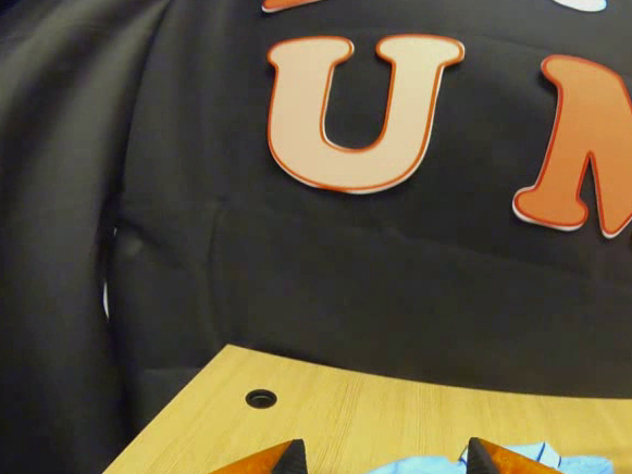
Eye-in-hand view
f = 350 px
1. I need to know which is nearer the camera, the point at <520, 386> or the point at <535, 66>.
the point at <535, 66>
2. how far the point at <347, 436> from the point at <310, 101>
60.8 cm
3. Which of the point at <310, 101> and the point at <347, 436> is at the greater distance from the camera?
the point at <310, 101>
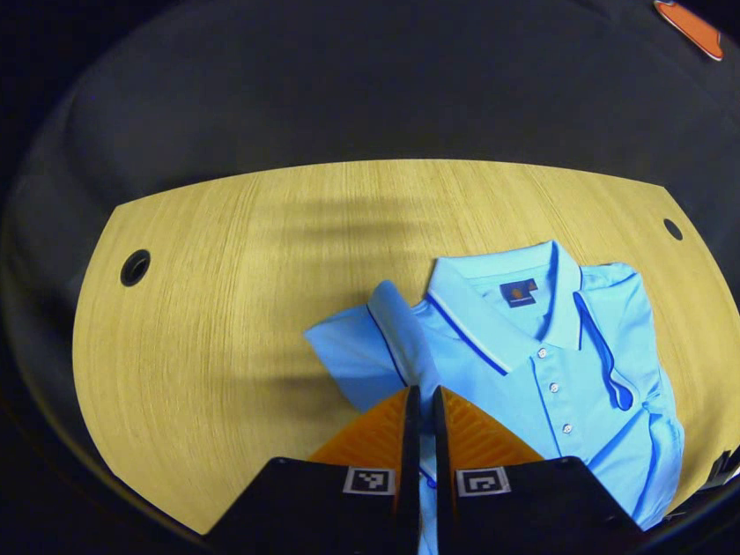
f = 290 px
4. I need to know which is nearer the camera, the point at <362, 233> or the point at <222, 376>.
the point at <222, 376>
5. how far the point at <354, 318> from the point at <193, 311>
16.9 cm
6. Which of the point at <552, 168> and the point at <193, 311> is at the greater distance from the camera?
the point at <552, 168>
